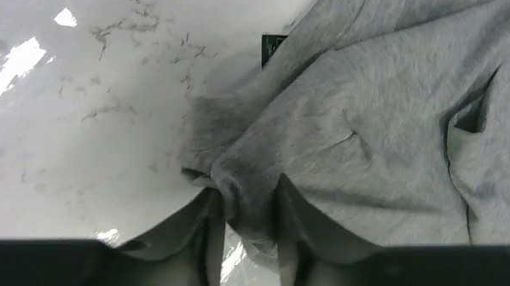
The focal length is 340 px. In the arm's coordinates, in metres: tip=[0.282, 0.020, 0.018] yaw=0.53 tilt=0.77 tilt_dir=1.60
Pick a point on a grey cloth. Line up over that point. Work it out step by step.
Grey cloth: pixel (385, 105)
Where the gripper would land: (249, 183)
Gap right in the image ≈ 0.075 m
Gap up in the image ≈ 0.030 m
Image right, in the arm's axes = (cos(yaw), sin(yaw)) = (cos(0.53), sin(0.53)) = (0.863, 0.506)
Image up, in the arm's axes = (-sin(yaw), cos(yaw)) = (-0.506, 0.863)
Move = gap right × image right + gap up × image up = 0.075 × (0.863, 0.506) + 0.030 × (-0.506, 0.863) = (0.050, 0.064) m
Target = tip + move = (0.282, 0.020) + (0.050, 0.064) = (0.332, 0.084) m
Distance to move = √(0.050² + 0.064²) = 0.081 m
Lined up before the move (within 0.02 m)? 0.081 ≥ 0.02, so no
